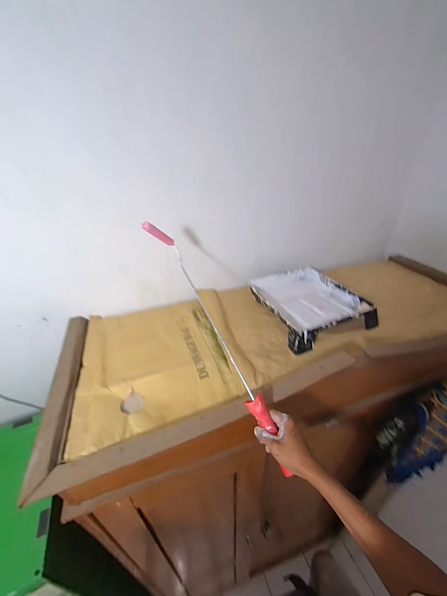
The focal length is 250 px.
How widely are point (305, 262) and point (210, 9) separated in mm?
823

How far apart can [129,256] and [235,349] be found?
0.488 metres

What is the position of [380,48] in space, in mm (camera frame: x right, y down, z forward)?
(625, -992, 980)

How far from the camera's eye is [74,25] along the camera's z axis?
0.540 m

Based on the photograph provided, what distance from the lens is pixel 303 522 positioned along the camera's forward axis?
172.9 centimetres

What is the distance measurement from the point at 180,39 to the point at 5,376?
46.33 inches

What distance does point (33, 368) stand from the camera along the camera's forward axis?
0.894 metres

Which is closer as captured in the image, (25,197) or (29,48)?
(29,48)

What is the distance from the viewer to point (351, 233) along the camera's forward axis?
1.439 m

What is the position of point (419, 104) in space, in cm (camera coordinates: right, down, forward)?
(78.5, -77.5, 98.7)

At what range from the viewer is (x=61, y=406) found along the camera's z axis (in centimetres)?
58.4

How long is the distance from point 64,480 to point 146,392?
0.227 meters

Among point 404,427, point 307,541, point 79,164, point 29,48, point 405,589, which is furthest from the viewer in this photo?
point 307,541

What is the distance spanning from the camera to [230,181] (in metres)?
0.853

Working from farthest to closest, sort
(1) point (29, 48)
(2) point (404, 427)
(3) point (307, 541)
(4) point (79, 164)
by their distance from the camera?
(3) point (307, 541)
(2) point (404, 427)
(4) point (79, 164)
(1) point (29, 48)

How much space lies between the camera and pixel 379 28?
37.45 inches

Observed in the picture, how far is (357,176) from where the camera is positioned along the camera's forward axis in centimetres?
129.3

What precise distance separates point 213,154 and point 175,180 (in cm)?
14.7

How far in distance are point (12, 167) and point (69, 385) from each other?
594mm

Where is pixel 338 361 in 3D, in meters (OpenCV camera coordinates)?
(0.271, 0.149, 0.582)

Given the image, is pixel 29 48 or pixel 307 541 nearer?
pixel 29 48

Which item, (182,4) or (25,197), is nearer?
(182,4)

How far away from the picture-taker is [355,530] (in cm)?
36.1
